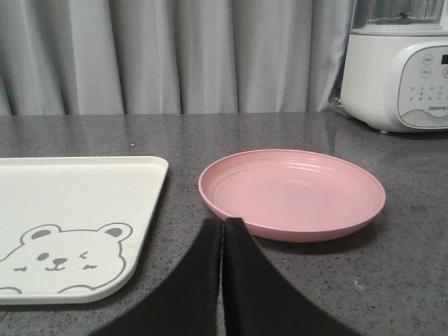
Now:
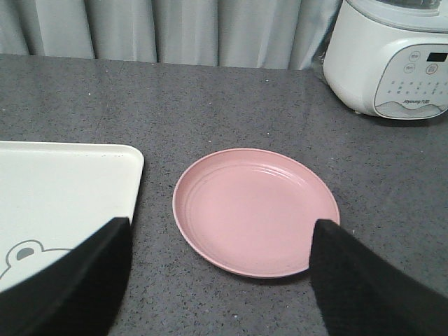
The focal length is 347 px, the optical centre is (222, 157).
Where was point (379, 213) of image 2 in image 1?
[428, 197]
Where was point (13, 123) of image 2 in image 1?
[44, 152]
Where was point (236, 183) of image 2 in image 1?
[265, 177]
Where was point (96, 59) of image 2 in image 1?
[126, 114]
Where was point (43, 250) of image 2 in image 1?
[61, 231]
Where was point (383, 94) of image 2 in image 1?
[405, 101]
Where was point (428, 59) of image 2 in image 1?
[442, 62]
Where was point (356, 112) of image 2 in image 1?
[382, 131]
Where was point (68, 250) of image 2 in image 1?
[86, 230]
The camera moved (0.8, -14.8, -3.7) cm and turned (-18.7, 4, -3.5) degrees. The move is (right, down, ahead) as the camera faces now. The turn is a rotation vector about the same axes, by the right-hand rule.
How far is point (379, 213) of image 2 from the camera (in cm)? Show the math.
Match in image 1: (428, 197)
Lens distortion: small
With the camera's turn undone = (428, 197) rotated by (18.7, -4, 3.5) degrees = (399, 95)
Shift in y = 95 − 213 = -118 px
Pixels from centre = 95 − 157 = -62 px
Depth = (focal length × move down − pixels from centre × move ahead) / shift = (347 × (-14.8) − (-62) × (-3.7)) / (-118) = (-5135.6 − 229.4) / (-118) = -5365 / (-118) = 45.5 cm
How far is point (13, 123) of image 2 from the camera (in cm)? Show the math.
Match in image 1: (44, 152)
Lens distortion: small
With the camera's turn undone = (44, 152) rotated by (18.7, -4, 3.5) degrees = (3, 18)
Shift in y = 18 − 123 = -105 px
Pixels from centre = 18 − 157 = -139 px
Depth = (focal length × move down − pixels from centre × move ahead) / shift = (347 × (-14.8) − (-139) × (-3.7)) / (-105) = (-5135.6 − 514.3) / (-105) = -5649.9 / (-105) = 53.8 cm
